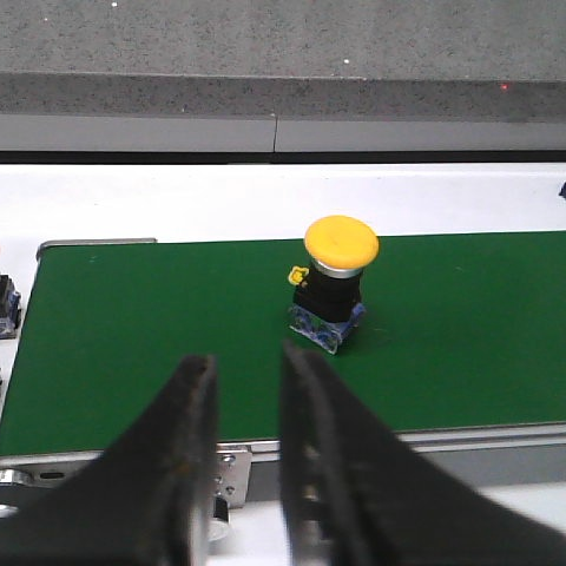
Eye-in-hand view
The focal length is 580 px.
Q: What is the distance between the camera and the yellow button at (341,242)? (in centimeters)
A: 29.8 cm
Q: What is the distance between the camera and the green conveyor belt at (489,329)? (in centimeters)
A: 35.3 cm
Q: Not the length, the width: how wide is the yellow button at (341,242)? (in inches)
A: 1.5 in
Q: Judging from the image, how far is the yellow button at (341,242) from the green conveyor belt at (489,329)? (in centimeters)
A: 12.4 cm
